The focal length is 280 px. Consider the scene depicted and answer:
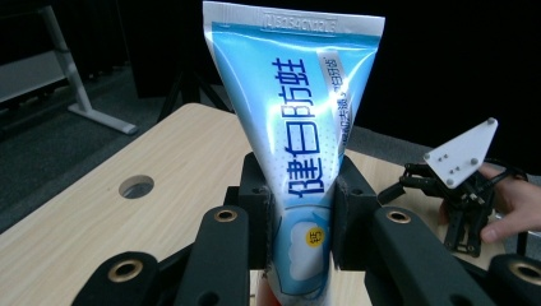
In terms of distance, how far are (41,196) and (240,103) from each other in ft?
4.84

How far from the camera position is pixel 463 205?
331 mm

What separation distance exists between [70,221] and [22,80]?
1.49 m

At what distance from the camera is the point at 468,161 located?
30.4cm

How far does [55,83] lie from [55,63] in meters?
0.41

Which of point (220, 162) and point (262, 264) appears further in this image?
point (220, 162)

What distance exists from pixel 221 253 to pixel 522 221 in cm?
39.6

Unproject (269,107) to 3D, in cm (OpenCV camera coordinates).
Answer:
(0.0, -1.4, 8.7)

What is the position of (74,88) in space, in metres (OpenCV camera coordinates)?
(-1.084, -0.358, 1.519)

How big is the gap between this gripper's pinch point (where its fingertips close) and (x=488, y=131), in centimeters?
30.4

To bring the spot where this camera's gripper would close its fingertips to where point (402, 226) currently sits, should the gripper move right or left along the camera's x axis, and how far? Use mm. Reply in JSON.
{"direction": "right", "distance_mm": 22}

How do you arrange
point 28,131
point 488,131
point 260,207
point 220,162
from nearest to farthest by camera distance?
1. point 260,207
2. point 488,131
3. point 220,162
4. point 28,131

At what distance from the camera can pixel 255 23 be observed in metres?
0.09

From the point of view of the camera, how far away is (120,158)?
46.4 cm

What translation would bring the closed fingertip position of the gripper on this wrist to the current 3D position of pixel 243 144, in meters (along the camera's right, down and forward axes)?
(-0.061, -0.023, 0.402)

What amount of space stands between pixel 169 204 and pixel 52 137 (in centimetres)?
150.0

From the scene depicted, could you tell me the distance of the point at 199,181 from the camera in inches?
17.19

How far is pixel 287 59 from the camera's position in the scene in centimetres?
9.2

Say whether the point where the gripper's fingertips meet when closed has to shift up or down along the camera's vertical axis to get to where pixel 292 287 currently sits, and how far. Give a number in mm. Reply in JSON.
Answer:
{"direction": "down", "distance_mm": 34}

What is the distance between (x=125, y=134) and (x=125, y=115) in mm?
211

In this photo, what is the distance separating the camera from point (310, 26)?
0.09 meters

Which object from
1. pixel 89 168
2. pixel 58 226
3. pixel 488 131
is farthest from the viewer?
pixel 89 168

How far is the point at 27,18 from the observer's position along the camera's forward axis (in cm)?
131.4

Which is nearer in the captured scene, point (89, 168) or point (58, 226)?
point (58, 226)

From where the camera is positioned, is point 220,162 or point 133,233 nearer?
point 133,233

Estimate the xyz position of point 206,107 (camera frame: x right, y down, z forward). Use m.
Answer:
(-0.141, -0.100, 0.606)

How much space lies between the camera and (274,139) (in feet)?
0.28
